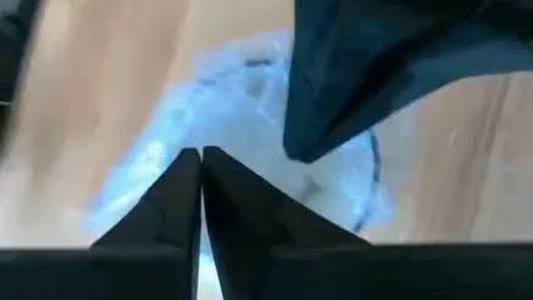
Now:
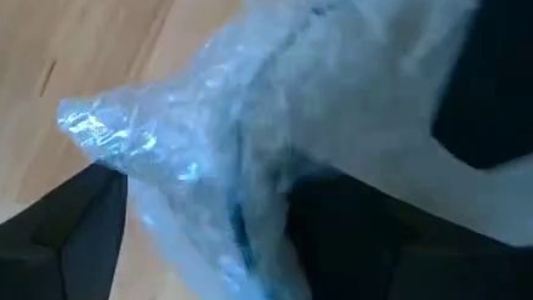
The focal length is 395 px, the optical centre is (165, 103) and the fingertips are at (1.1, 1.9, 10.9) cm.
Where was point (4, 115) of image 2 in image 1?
[67, 154]
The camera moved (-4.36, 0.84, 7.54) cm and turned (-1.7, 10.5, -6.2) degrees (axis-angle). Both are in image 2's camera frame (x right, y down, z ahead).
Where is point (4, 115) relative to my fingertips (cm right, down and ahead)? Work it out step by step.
Match in image 1: (67, 154)
Lens distortion: small
With the camera's turn undone = (67, 154) rotated by (1.7, -10.5, 6.2) degrees = (-19, 129)
Disparity in x = -19 - 4 = -23 px
Pixels from centre = -19 - 165 = -184 px
Depth = (focal length * move right - pixels from centre * move ahead) / disparity = (395 * (-4.36) - (-184) * 7.54) / (-23) = (-1722.2 - (-1387.36)) / (-23) = -334.84 / (-23) = 14.6 cm
Right of the camera = (x - centre x) * depth / focal length = (4 - 165) * 14.6 / 395 = -6.0 cm
Down from the camera = (y - centre y) * depth / focal length = (115 - 103) * 14.6 / 395 = 0.4 cm
Offset = (right, down, depth) - fingertips = (-6.0, 0.4, 14.6) - (1.1, 1.9, 10.9) = (-7.1, -1.5, 3.7) cm
If I closed now, would that point be between the fingertips? no
